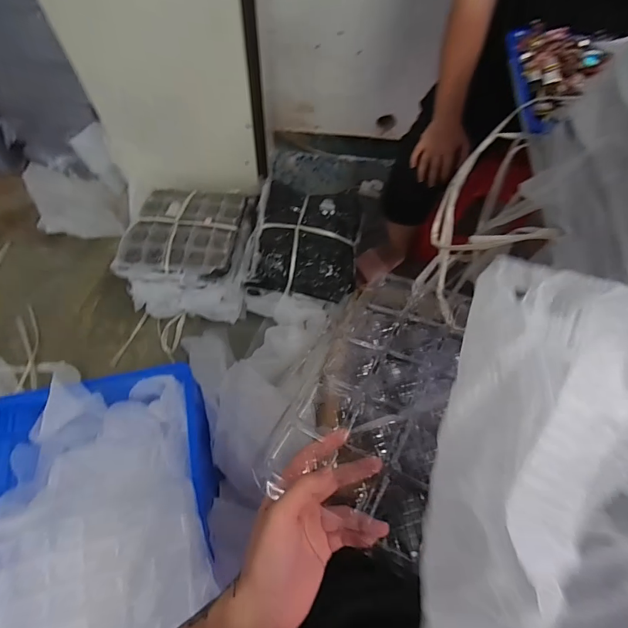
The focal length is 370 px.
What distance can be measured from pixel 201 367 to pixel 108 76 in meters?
0.738

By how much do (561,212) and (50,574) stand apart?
3.139ft

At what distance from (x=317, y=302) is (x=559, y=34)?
72.1 cm

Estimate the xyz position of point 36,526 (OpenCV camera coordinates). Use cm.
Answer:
(-48.2, 36.9, 64.4)

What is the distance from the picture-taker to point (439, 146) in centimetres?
83.4

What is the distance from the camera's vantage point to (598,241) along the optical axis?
0.404m

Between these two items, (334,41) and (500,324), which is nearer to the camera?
(500,324)

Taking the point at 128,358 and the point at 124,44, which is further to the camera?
the point at 128,358

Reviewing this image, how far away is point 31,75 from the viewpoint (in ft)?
3.663

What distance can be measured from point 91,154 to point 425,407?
1.314 meters

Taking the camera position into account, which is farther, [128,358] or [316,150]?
[316,150]

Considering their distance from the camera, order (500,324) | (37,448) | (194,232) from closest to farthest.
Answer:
1. (500,324)
2. (37,448)
3. (194,232)

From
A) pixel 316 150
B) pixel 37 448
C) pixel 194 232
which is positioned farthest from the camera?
pixel 316 150

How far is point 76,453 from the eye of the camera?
77.4cm

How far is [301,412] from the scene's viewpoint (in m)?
0.365

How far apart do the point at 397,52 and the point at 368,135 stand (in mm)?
267

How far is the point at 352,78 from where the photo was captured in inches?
47.55

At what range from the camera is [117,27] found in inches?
30.68

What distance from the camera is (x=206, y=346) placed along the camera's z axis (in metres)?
1.043

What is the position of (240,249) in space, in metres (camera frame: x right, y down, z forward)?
(-0.213, -0.188, 1.070)

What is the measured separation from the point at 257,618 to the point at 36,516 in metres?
0.608

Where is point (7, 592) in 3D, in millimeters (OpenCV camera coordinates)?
(-489, 445, 591)

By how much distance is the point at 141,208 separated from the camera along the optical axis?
3.545 ft
